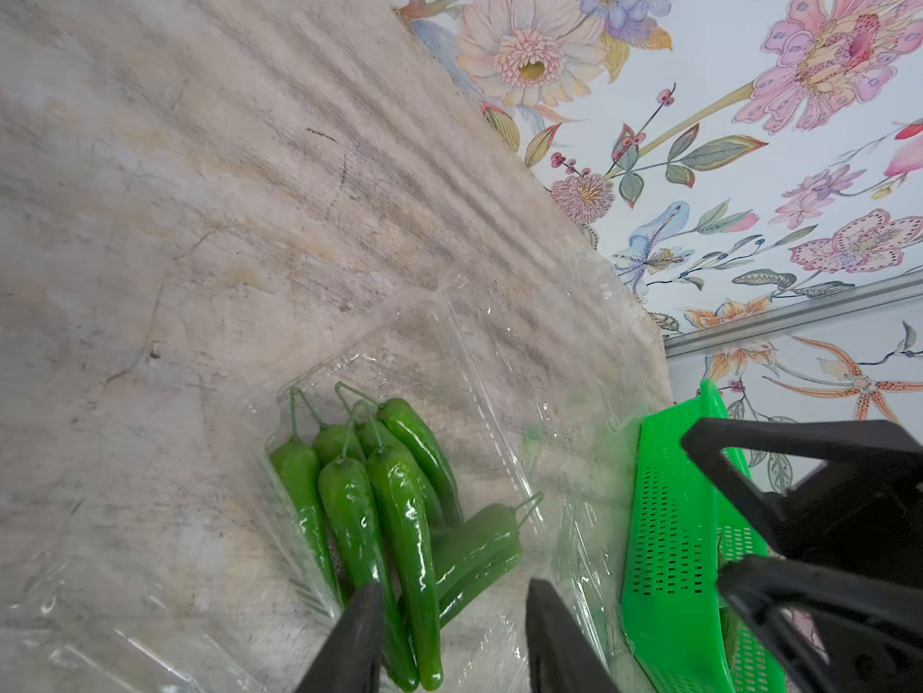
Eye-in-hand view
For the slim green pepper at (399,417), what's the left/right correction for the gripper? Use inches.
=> left 1.2
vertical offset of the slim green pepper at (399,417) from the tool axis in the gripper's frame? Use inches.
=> down 1.2
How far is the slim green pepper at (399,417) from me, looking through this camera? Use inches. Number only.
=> 8.5
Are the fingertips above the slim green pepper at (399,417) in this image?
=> no
